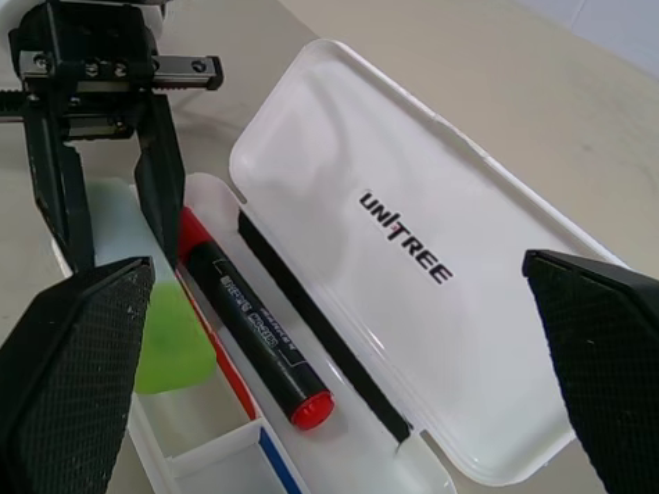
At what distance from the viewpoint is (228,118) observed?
35.2 centimetres

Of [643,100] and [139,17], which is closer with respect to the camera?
[139,17]

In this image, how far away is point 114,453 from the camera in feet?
0.27

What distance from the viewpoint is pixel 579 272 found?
0.288 ft

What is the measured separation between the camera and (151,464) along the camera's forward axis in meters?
0.17

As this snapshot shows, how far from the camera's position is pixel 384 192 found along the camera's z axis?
21.8 cm

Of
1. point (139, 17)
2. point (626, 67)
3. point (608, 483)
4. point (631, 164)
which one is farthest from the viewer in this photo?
point (626, 67)

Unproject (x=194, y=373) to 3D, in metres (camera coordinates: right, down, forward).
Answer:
(-0.046, 0.044, 0.187)

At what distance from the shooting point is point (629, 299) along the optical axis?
7.6cm

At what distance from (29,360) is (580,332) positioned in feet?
0.25

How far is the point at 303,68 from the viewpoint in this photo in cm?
24.1

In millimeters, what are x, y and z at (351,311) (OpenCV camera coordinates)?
(9, 26, 220)

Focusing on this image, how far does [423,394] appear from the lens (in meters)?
0.20

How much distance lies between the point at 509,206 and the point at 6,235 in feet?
0.67

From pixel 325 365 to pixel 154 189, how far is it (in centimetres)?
9.6

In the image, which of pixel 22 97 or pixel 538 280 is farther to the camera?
pixel 22 97

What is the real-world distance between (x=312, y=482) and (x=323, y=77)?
0.16 metres

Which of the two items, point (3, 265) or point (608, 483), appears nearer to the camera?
point (608, 483)

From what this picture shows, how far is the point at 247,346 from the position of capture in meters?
0.20

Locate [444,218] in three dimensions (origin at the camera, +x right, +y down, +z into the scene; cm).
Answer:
(4.2, -1.0, 20.4)

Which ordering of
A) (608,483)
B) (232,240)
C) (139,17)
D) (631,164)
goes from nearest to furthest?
(608,483) < (139,17) < (232,240) < (631,164)

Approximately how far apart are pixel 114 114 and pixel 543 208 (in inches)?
6.42
